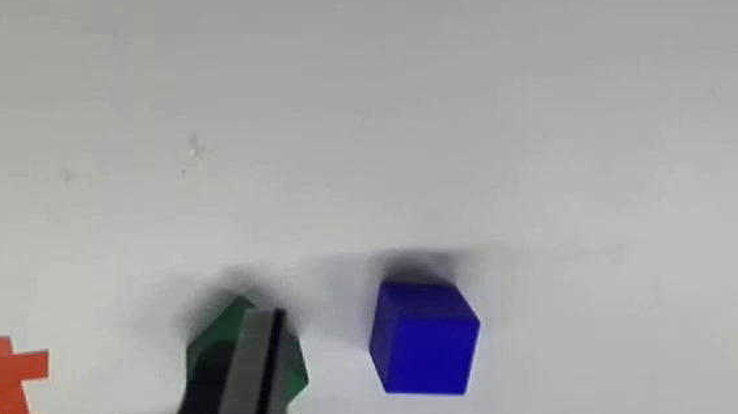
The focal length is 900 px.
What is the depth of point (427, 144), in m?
0.518
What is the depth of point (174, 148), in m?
0.491
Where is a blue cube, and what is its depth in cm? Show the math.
Position in the image: (425, 329)
Edge pixels: (422, 394), (426, 284)
Apparent size = √((426 - 422)² + (394 - 284)²) = 110 px
Real size ≈ 6.5 cm
Distance from the camera = focal length × real size / apparent size = 900 × 6.5 / 110 = 53.2 cm
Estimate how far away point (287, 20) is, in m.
0.478
